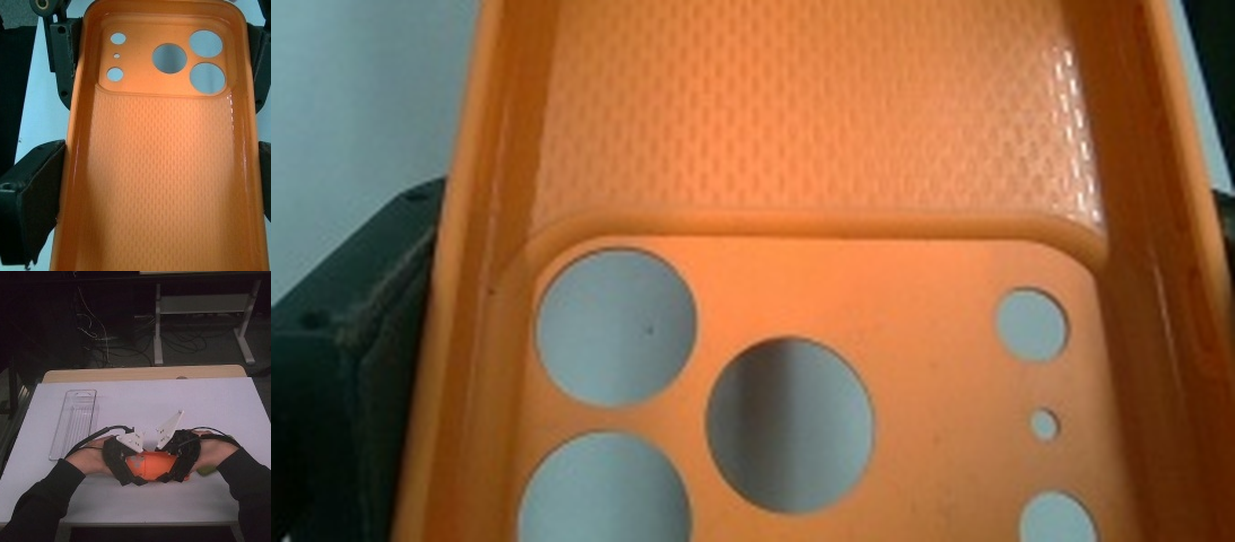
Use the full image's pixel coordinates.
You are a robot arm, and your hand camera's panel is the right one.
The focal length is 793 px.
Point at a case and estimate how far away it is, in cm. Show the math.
Pixel: (822, 183)
Edges: (454, 164), (1200, 164)
Span in the image = 1200 − 454 = 746 px
True span ≈ 7.3 cm
Distance from the camera = focal length × true span ÷ span in the image = 793 × 7.3 ÷ 746 = 7.8 cm
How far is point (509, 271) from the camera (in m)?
0.08
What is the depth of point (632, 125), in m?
0.09
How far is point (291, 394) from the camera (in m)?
0.06
